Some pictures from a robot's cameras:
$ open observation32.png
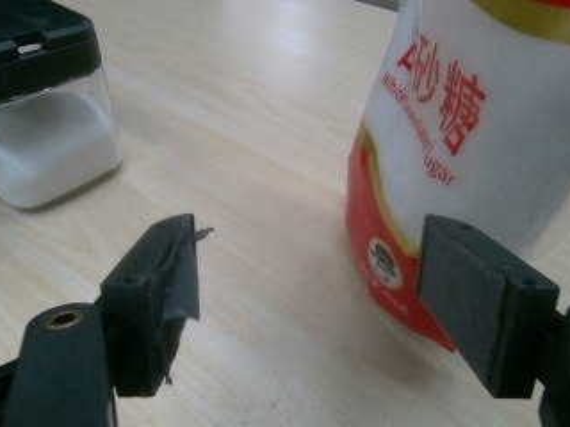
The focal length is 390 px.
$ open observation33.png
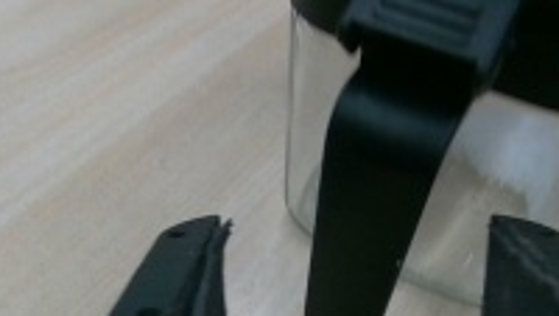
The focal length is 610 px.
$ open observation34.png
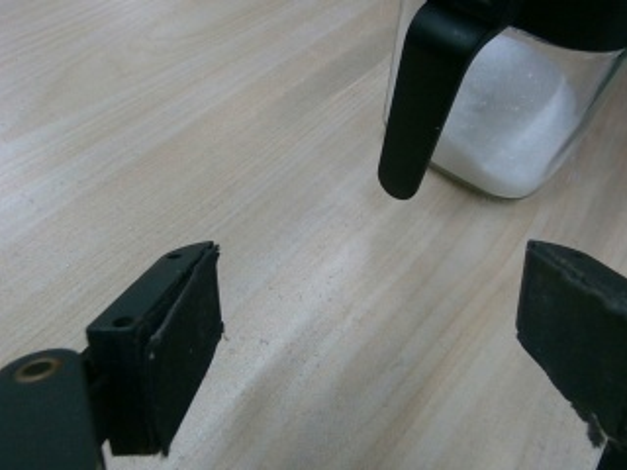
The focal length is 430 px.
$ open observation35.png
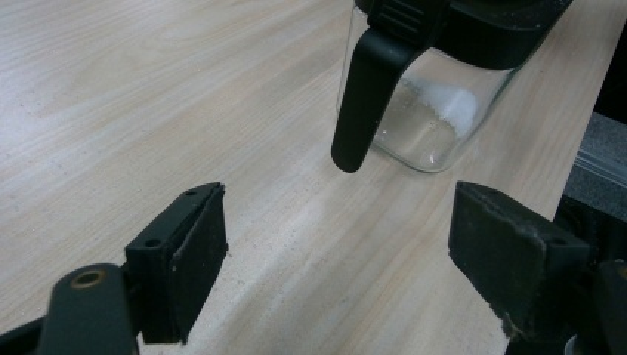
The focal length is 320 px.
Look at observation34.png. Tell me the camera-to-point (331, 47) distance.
225 millimeters.

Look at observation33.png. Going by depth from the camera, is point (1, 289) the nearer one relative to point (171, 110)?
Yes.

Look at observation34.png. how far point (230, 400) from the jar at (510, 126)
126 millimeters.

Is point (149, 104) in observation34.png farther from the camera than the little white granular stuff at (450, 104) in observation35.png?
Yes.

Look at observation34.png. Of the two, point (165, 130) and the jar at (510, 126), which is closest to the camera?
The jar at (510, 126).

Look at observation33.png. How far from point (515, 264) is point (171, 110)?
144 millimeters.

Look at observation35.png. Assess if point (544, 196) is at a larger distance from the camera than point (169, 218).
Yes.

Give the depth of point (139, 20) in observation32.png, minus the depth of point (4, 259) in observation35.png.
296 millimeters.

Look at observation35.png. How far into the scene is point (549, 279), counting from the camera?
66 millimeters.

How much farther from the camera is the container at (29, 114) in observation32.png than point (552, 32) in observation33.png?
85 millimeters.

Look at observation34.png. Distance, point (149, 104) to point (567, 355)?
192 millimeters.

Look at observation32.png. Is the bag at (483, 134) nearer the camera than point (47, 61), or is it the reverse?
The bag at (483, 134).

